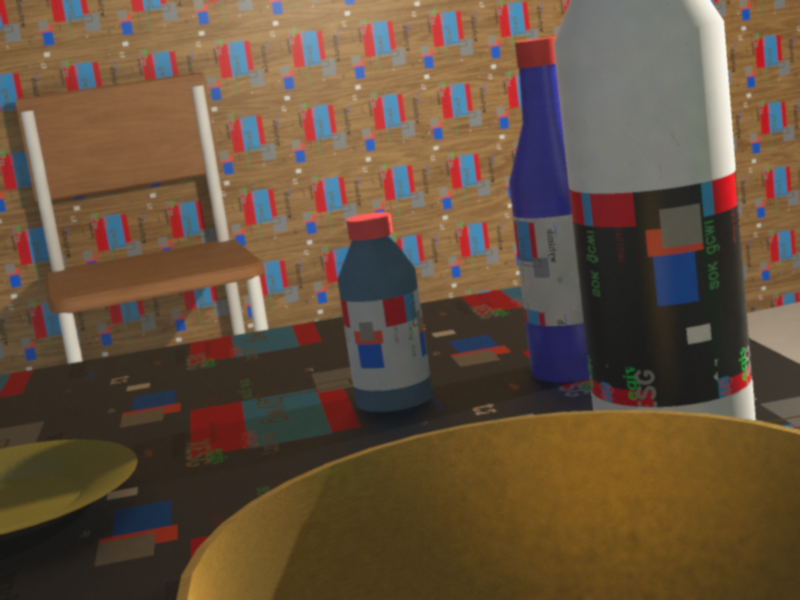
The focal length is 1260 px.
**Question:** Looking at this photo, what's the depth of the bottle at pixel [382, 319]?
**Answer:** 84.0 cm

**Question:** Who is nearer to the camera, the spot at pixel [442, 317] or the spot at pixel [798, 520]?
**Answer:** the spot at pixel [798, 520]

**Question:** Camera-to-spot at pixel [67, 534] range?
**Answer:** 71.1 cm

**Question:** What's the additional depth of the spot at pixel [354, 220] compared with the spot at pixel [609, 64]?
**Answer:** 21.9 cm

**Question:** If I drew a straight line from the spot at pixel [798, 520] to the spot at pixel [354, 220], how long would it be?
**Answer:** 49.3 cm

